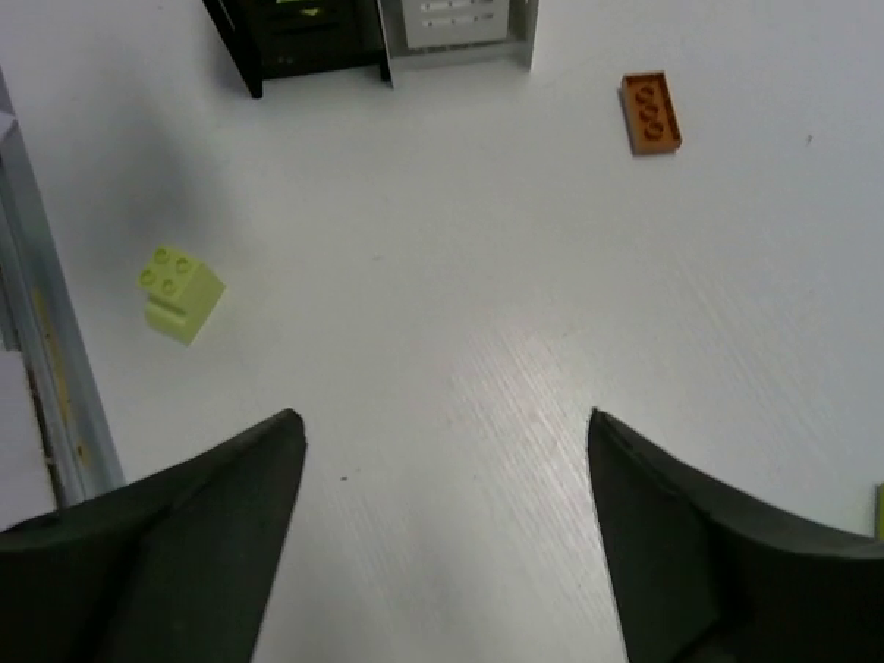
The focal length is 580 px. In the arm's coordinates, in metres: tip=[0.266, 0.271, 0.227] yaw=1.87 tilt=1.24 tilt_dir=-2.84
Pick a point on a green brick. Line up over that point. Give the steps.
Green brick: at (183, 289)
Where the gripper would land: (458, 509)
Gap right in the picture ≈ -0.173 m
Gap up in the picture ≈ 0.125 m
Picture right, in the arm's axes = (cos(yaw), sin(yaw)) = (cos(1.87), sin(1.87)) = (-0.295, 0.956)
Picture up, in the arm's axes = (-sin(yaw), cos(yaw)) = (-0.956, -0.295)
Move = gap right * picture right + gap up * picture up = -0.173 * (-0.295, 0.956) + 0.125 * (-0.956, -0.295) = (-0.068, -0.202) m
Target = tip + move = (0.266, 0.271) + (-0.068, -0.202) = (0.198, 0.069) m
Length of the move = sqrt((-0.068)^2 + (-0.202)^2) = 0.213 m
Lined up before moving (within 0.02 m)? 0.213 >= 0.02, so no
